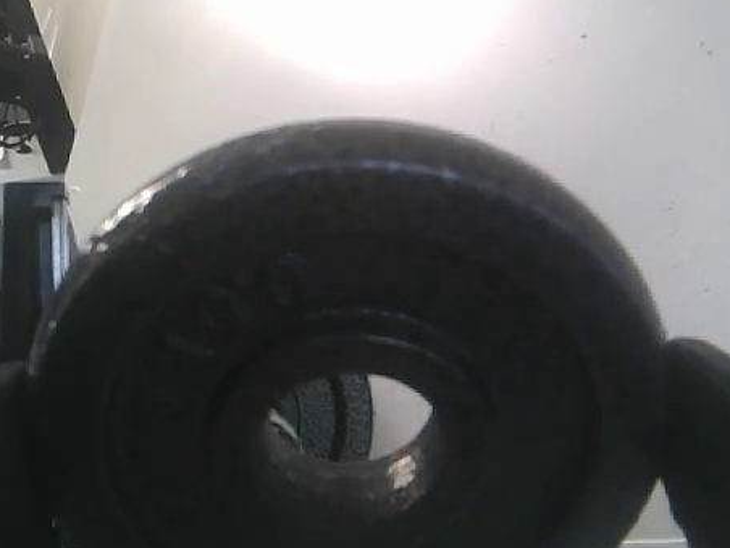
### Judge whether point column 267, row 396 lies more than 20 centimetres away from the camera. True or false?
false

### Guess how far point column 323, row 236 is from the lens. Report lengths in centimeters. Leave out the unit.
9.2

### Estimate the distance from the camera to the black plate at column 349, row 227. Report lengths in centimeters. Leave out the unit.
9.2

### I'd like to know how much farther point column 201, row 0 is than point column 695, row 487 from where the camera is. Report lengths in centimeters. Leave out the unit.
55.6

